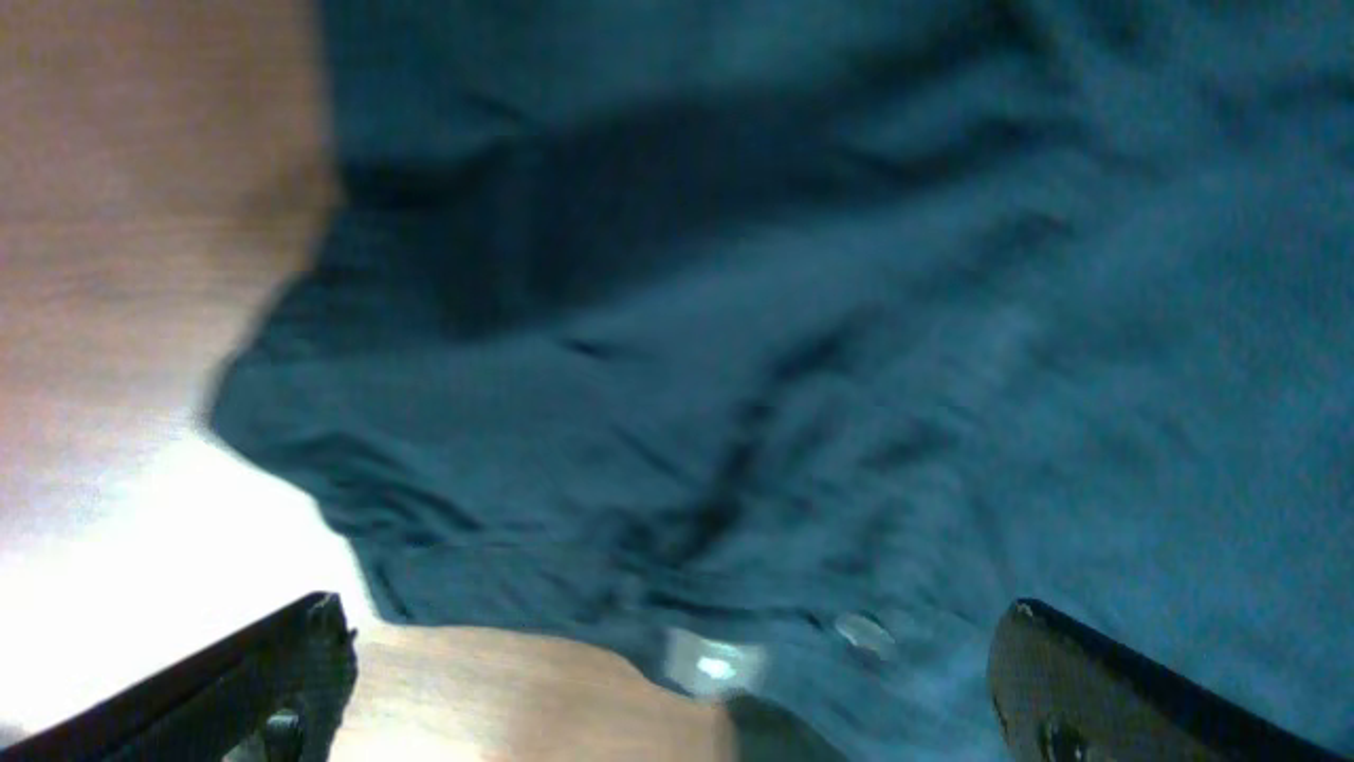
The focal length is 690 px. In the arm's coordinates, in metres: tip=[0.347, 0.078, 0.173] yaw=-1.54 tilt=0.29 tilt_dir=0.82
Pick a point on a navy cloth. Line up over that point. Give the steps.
Navy cloth: at (815, 318)
Where the gripper would land: (769, 368)
Offset right in the picture: about 0.016 m
Offset up in the picture: about 0.020 m
Picture right, in the arm's axes = (cos(yaw), sin(yaw)) = (cos(-1.54), sin(-1.54)) = (0.031, -1.000)
Picture up, in the arm's axes = (-sin(yaw), cos(yaw)) = (1.000, 0.031)
Move = offset right * picture right + offset up * picture up = 0.016 * (0.031, -1.000) + 0.020 * (1.000, 0.031) = (0.020, -0.015) m
New position = tip + move = (0.347, 0.078) + (0.020, -0.015) = (0.367, 0.063) m
Length of the move = sqrt(0.020^2 + (-0.015)^2) = 0.025 m
Already lined up (within 0.02 m)? 0.025 >= 0.02, so no
